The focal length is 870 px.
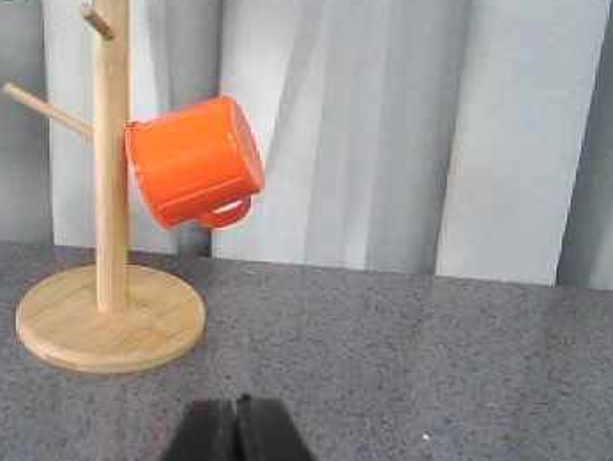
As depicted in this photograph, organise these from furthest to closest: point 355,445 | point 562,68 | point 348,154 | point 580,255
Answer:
point 580,255
point 348,154
point 562,68
point 355,445

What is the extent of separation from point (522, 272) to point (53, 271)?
37.2 centimetres

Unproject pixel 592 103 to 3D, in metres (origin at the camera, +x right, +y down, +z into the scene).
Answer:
(0.209, -0.093, 0.669)

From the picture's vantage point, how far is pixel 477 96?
65.4 centimetres

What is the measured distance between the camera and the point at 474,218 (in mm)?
699

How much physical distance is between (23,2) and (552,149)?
413mm

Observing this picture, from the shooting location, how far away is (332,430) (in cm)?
52.5

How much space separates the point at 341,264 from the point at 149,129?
243mm

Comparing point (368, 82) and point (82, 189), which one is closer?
point (368, 82)

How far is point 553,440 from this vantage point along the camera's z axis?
54.0 centimetres

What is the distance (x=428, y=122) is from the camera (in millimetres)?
692

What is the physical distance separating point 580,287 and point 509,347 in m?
0.134

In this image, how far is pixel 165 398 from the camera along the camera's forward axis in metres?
0.535

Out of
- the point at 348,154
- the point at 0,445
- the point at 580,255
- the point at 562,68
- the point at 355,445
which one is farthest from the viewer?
the point at 580,255

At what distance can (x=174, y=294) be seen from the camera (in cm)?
62.7

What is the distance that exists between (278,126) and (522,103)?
177 millimetres

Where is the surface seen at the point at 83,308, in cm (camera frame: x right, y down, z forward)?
(-15.5, 5.4, 59.6)

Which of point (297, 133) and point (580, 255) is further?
point (580, 255)

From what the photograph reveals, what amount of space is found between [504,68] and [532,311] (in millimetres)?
185

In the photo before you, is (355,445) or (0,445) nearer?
(0,445)

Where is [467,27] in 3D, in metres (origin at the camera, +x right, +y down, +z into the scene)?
(0.116, -0.147, 0.651)

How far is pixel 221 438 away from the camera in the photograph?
0.098 meters

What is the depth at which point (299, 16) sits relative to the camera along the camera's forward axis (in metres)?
0.618
